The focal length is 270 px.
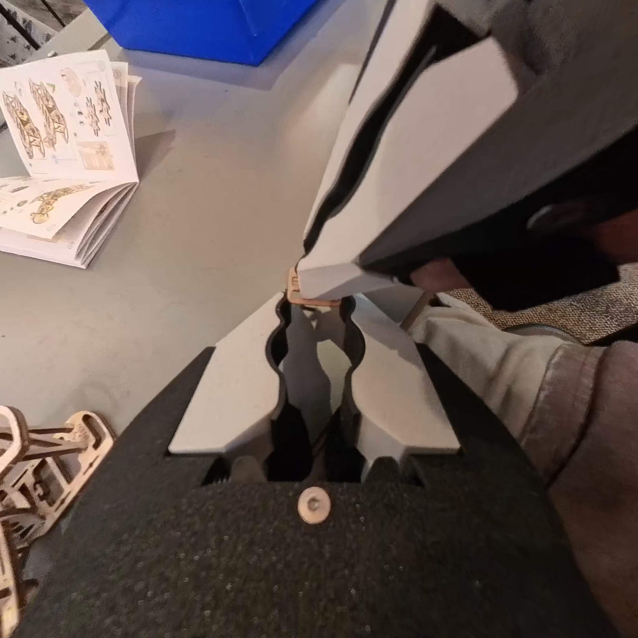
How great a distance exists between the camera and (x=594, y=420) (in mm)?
126

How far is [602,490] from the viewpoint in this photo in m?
0.11

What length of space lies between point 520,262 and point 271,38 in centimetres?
33.7

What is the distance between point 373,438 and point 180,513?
0.146 feet

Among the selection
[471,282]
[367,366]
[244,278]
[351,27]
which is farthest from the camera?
[351,27]

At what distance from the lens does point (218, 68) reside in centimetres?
28.1

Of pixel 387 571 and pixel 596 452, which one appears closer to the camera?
pixel 387 571

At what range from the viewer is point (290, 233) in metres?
0.18

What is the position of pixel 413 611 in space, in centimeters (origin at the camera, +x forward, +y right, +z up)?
(3.8, 1.4, -4.2)

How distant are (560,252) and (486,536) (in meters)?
0.05

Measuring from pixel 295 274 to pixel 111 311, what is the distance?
0.15m

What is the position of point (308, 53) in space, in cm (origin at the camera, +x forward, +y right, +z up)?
(25.1, -1.0, 24.9)

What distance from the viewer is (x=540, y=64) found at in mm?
31

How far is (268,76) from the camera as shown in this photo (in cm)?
25.2

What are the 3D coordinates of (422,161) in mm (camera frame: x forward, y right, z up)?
(48, 19, 28)

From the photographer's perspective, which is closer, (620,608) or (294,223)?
(620,608)

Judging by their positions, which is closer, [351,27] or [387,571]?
[387,571]

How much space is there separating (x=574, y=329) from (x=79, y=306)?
97.2cm

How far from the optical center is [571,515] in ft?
0.36

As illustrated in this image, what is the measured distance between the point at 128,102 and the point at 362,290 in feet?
0.91

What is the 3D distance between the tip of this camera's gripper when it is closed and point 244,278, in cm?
5.5

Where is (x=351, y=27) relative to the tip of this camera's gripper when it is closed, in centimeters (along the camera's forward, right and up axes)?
(9.6, 3.0, 25.7)

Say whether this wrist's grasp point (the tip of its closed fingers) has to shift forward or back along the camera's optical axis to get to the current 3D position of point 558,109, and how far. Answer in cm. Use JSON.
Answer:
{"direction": "back", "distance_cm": 12.4}

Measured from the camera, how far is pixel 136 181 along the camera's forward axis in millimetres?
240

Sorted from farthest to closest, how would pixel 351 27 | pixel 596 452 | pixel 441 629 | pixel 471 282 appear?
1. pixel 351 27
2. pixel 596 452
3. pixel 471 282
4. pixel 441 629

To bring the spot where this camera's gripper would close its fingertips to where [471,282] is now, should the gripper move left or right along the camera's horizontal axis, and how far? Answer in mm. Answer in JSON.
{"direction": "right", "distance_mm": 35}

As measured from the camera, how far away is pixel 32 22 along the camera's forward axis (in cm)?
140.4
